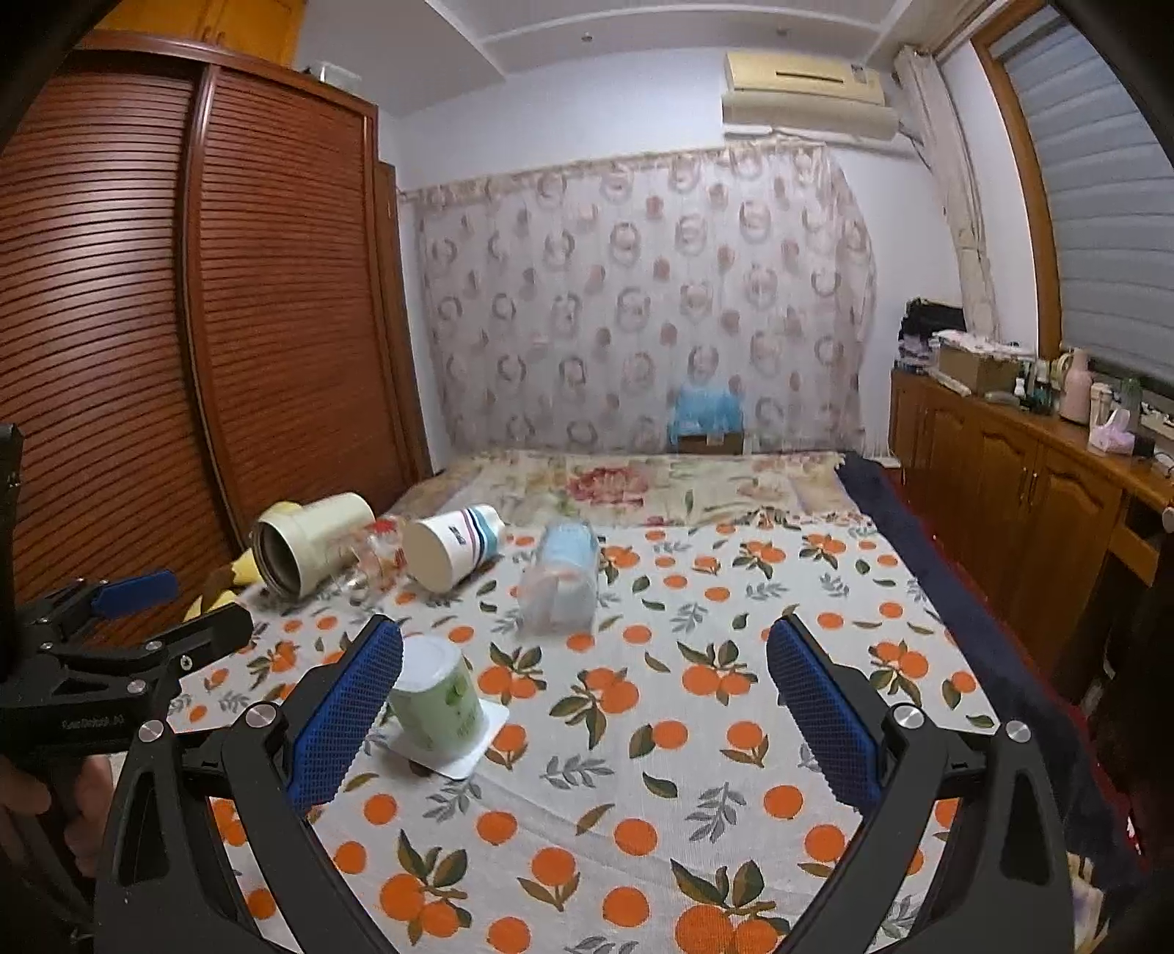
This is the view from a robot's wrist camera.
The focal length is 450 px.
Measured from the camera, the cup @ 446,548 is 37.0 cm away.
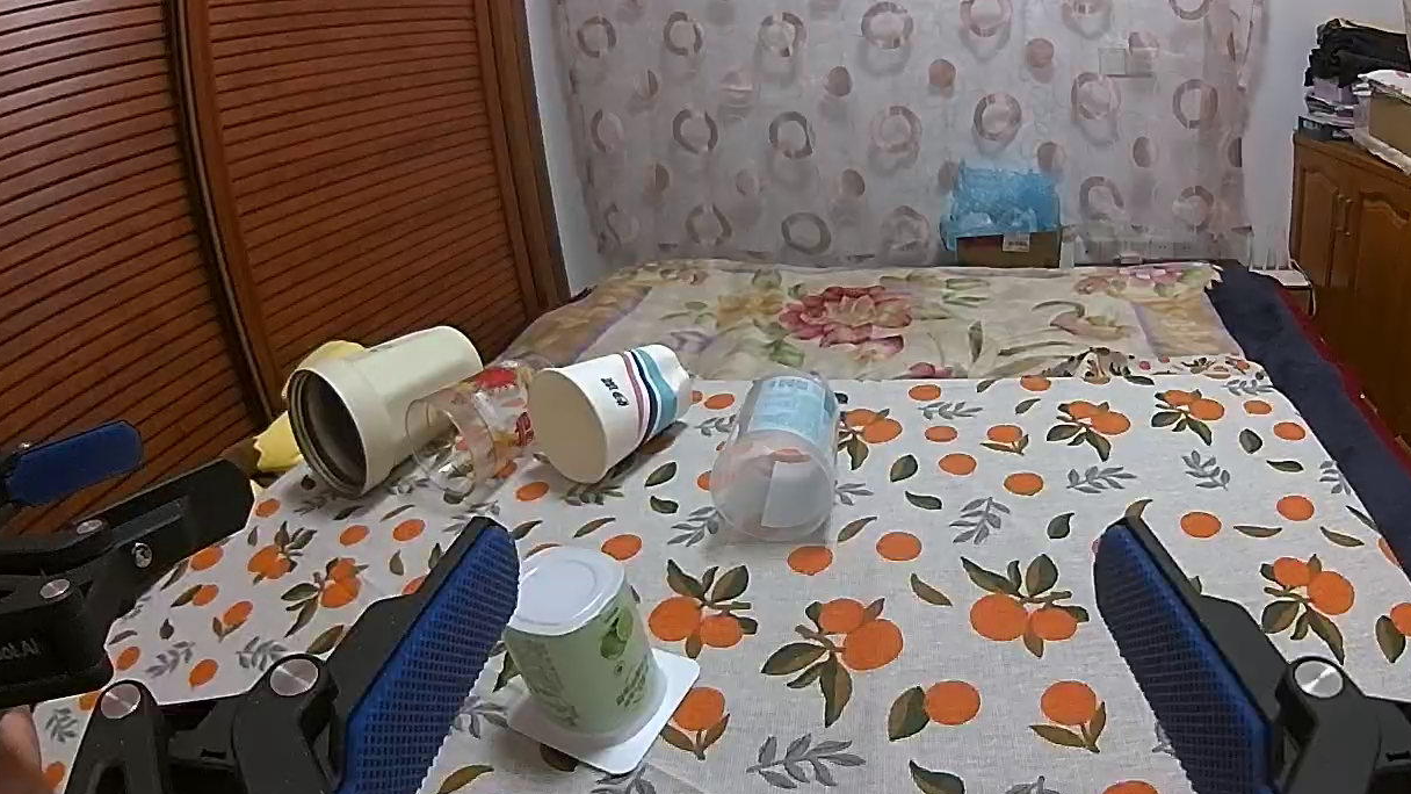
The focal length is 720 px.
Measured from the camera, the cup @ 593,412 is 37.3 cm away.
